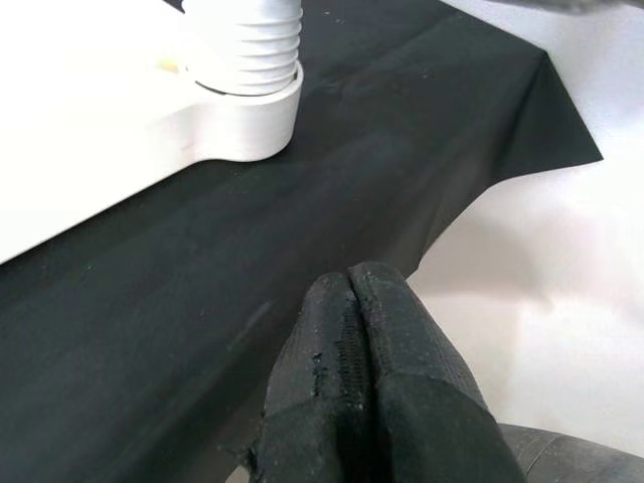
Input: How much distance separates the camera from pixel <611, 305> in mm?
Output: Estimated at 465 mm.
Input: Pixel <620, 158> is how far from the camera in mm?
Output: I'd estimate 373 mm.
Input: Depth of pixel <280, 410> from the viewer in mm?
Output: Roughly 62 mm.
